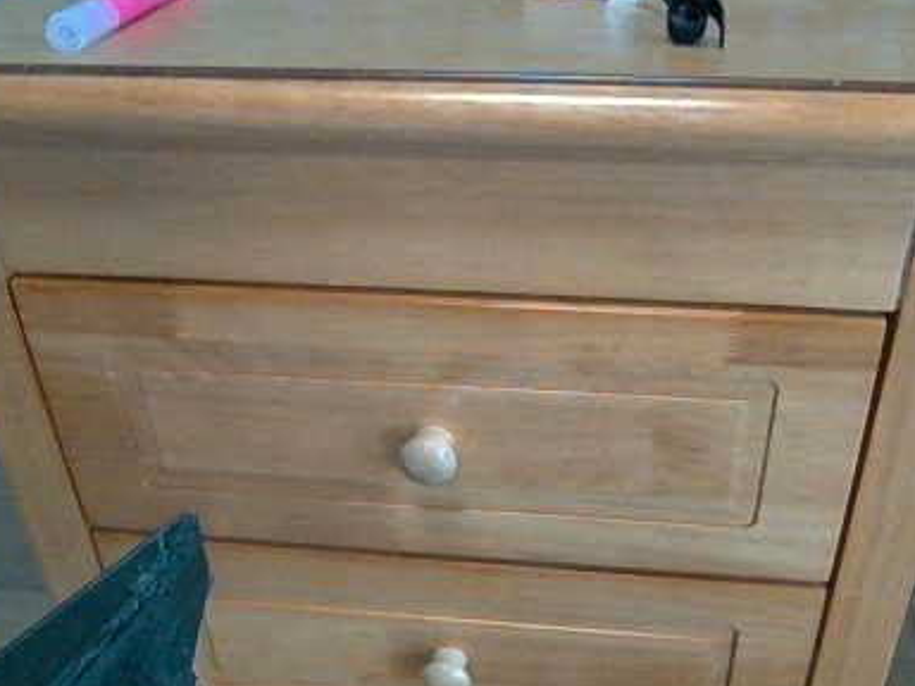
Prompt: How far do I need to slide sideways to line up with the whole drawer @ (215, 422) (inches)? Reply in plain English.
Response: The lateral move that lines the hand up with the whole drawer @ (215, 422) is 5.8 in left.

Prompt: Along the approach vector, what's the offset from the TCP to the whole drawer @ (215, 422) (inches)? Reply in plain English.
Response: Moving straight along its axis, the tool tip reaches the level of the whole drawer @ (215, 422) after 11.7 in.

